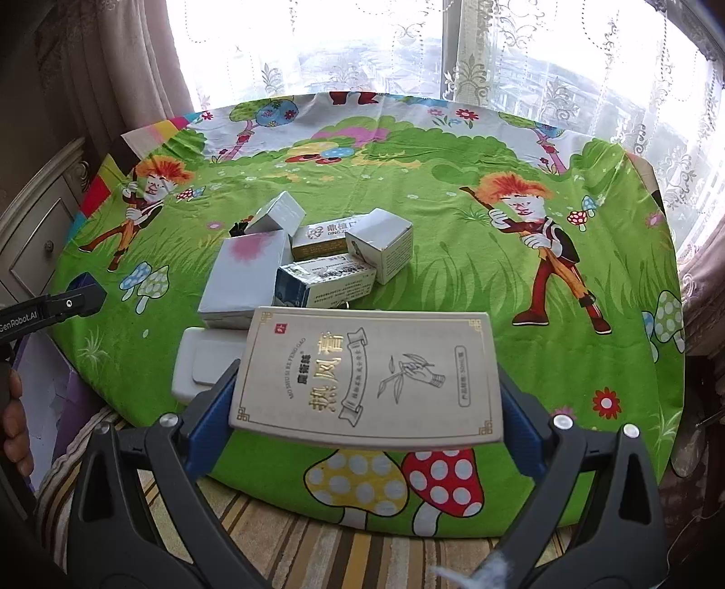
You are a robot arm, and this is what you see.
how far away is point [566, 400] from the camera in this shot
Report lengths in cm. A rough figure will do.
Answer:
16 centimeters
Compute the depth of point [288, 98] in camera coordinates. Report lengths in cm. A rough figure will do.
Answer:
51 centimeters
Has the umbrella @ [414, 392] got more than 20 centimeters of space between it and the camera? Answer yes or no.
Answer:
not in the image
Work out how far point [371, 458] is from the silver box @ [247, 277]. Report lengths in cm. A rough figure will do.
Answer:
16 centimeters
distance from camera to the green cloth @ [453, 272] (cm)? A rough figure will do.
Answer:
25 centimeters
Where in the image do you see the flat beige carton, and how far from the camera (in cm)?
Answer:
[367, 376], 9 centimeters
